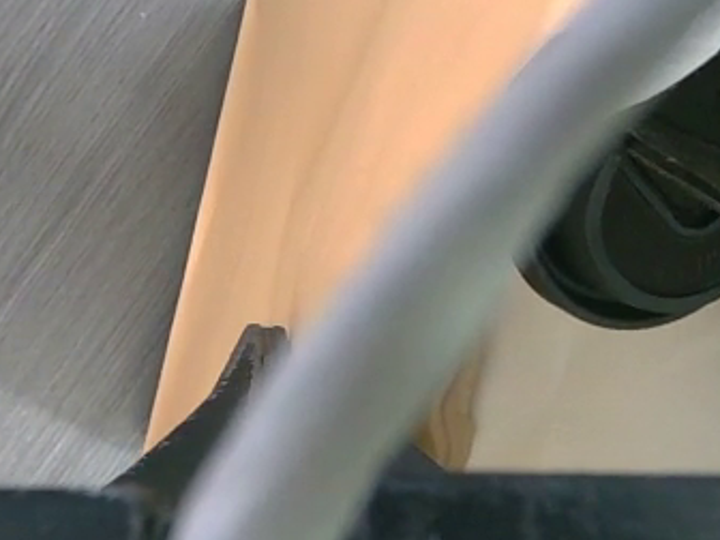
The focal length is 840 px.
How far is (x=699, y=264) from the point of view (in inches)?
8.63

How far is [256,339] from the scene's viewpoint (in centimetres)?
13.8

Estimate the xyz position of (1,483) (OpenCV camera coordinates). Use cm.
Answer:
(-15.6, 9.3, 35.9)

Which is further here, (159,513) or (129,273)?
(129,273)

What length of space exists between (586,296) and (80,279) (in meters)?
0.222

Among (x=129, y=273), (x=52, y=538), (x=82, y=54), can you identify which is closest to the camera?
(x=52, y=538)

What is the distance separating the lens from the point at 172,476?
8.2 centimetres

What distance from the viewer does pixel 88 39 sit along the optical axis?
1.103 feet

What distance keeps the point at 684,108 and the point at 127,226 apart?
0.254 meters

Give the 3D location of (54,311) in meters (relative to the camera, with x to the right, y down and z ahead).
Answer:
(-0.130, 0.018, 0.352)

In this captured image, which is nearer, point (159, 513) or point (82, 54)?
point (159, 513)

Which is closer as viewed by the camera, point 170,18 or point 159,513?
point 159,513

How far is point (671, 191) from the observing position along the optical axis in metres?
0.208

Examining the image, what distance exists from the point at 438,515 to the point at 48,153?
0.338m

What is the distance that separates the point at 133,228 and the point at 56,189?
3.6cm

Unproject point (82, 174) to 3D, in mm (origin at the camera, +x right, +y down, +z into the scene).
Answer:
(-116, -40, 345)

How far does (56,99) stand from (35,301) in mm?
85

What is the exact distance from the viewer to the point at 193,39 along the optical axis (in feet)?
1.149

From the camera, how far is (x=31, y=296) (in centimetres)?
34.8

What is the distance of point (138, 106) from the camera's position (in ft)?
1.141

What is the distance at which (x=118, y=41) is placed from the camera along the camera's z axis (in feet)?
1.117

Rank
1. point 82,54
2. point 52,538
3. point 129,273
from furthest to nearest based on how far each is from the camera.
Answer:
1. point 129,273
2. point 82,54
3. point 52,538
